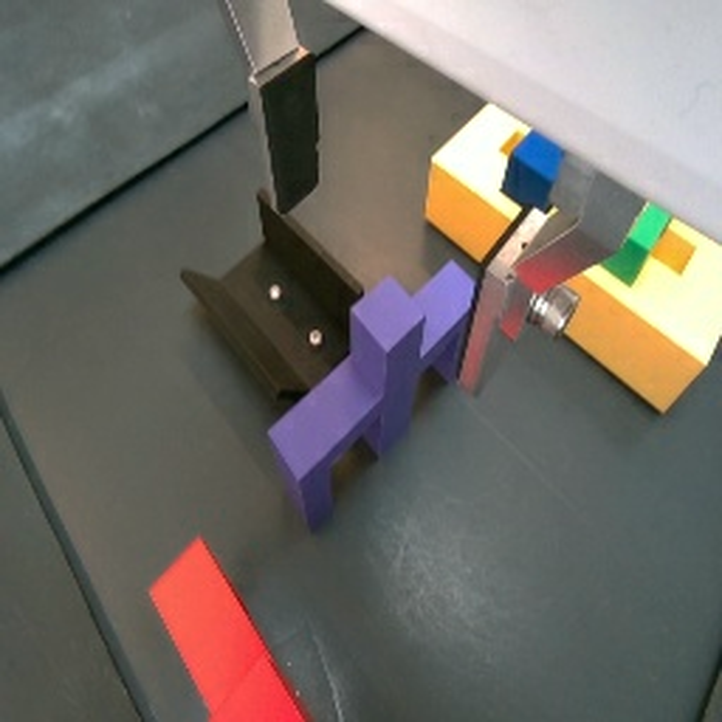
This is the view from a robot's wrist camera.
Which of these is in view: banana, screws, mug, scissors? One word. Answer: Screws
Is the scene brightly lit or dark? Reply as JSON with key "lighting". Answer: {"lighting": "bright"}
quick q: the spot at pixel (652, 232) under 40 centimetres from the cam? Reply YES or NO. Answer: YES.
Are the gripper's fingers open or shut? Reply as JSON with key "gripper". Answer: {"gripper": "open"}
